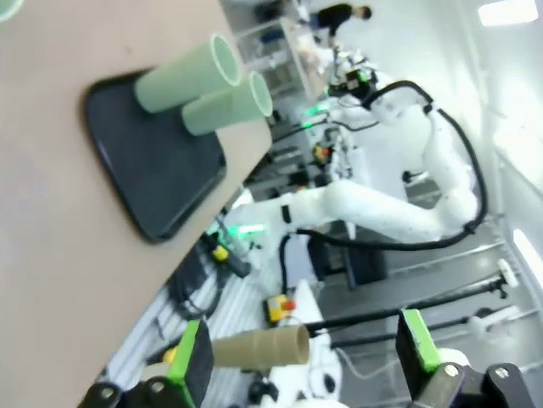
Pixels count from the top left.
> How far off is point (135,84) from whoever took this picture, in centimetres?
About 53.1 cm from the camera.
> What distance separates point (163,350) from the camera, in centimetres?
The camera is 64.0 cm from point (163,350).
> For point (230,210) and point (542,401), whose distance to the camera is larger?
Point (542,401) is further.
> Can you tell how far point (412,284) is from the camera, in centimetres?
365.9 cm from the camera.
> Q: distance between point (135,84) and point (412,284), in centimetres?
It's about 379.0 cm.
